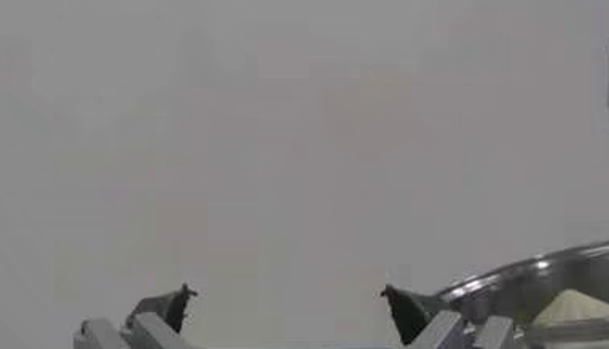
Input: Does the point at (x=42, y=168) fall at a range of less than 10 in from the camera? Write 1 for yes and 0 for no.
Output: 0
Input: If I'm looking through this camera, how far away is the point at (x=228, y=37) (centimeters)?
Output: around 63.7 cm
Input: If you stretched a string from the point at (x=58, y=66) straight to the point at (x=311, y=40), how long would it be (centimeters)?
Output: around 30.9 cm
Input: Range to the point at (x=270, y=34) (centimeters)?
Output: around 64.5 cm
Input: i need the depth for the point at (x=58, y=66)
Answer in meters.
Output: around 0.605 m
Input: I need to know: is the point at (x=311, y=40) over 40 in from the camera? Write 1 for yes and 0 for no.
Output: 0
